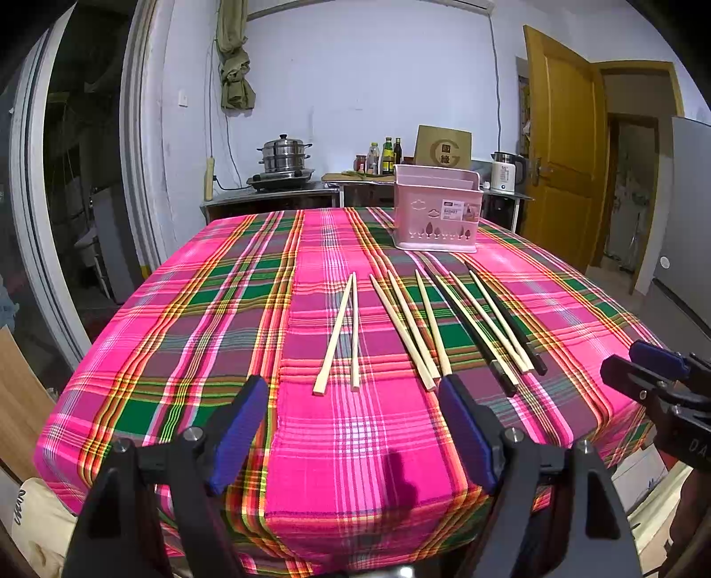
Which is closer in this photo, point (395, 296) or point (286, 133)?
point (395, 296)

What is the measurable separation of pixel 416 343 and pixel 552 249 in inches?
73.96

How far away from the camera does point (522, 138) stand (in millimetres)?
1425

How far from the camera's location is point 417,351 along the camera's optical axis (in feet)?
0.729

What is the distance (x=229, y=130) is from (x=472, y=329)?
75.68 inches

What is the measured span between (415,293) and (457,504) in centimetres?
23.5

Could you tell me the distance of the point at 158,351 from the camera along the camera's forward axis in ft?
0.729

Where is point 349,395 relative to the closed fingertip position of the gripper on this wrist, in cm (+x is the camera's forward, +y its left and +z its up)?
(5.8, 0.2, -3.0)

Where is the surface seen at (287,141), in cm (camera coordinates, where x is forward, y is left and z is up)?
(125.1, 34.4, 87.8)

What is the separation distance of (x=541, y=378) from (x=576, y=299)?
0.213 m

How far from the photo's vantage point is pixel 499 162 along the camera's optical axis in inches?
46.79

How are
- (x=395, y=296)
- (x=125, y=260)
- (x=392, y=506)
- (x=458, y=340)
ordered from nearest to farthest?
(x=392, y=506)
(x=458, y=340)
(x=395, y=296)
(x=125, y=260)

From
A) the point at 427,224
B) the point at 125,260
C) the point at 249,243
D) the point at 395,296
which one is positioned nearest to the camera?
the point at 395,296

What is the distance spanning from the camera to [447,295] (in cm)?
30.8

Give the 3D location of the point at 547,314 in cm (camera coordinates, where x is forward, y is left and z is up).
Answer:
(27.2, -23.8, -1.1)

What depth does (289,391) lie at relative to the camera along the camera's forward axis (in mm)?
191

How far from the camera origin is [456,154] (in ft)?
3.811

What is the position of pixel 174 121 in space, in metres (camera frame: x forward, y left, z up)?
(0.841, 0.815, 0.844)

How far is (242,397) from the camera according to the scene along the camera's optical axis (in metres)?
0.093

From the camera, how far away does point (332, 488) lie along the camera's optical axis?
0.420 feet

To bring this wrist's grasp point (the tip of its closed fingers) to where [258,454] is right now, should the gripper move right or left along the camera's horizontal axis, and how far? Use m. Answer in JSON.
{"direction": "left", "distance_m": 0.058}

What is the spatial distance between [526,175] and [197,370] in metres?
1.701

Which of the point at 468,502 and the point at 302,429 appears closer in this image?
the point at 468,502

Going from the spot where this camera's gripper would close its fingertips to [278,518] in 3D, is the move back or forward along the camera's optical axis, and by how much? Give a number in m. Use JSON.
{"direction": "back", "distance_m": 0.020}

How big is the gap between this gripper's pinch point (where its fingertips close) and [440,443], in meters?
0.079

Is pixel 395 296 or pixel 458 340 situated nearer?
pixel 458 340

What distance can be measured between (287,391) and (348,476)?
0.079 metres
